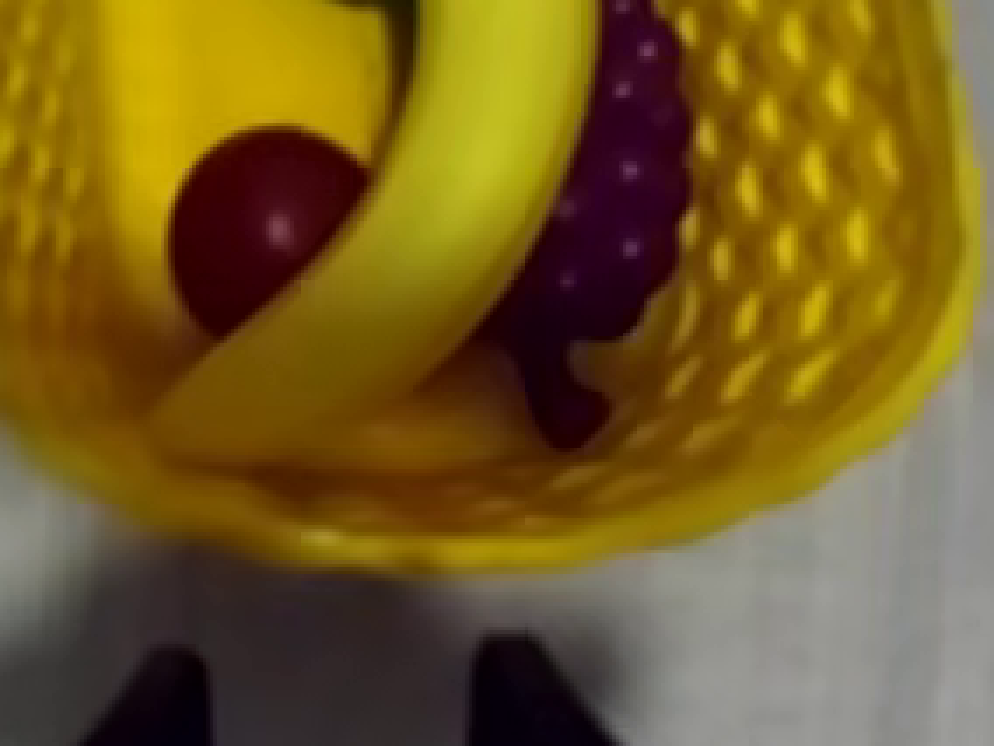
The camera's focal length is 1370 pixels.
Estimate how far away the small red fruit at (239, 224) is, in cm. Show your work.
Real size ≈ 4.3 cm
Edge pixels: (176, 289), (324, 140)
Size in pixels = √((324 - 176)² + (289 - 140)²) = 210 px
Distance from the camera = focal length · real size / size in pixels = 1370 · 4.3 / 210 = 28.1 cm
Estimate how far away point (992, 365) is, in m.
0.337
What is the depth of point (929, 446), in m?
0.332
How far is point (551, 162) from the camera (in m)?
0.233
